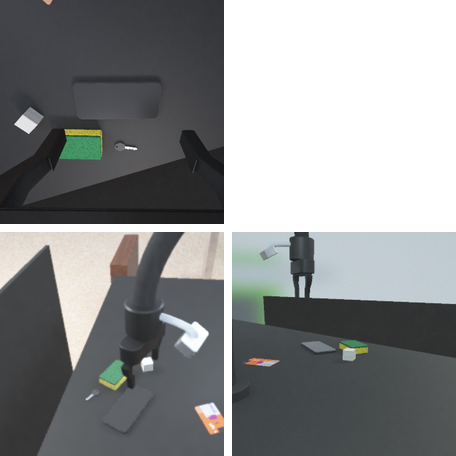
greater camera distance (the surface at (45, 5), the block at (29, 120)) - the block at (29, 120)
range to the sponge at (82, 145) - 0.336 m
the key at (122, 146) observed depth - 0.362 m
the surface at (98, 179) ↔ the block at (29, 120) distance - 0.220 m
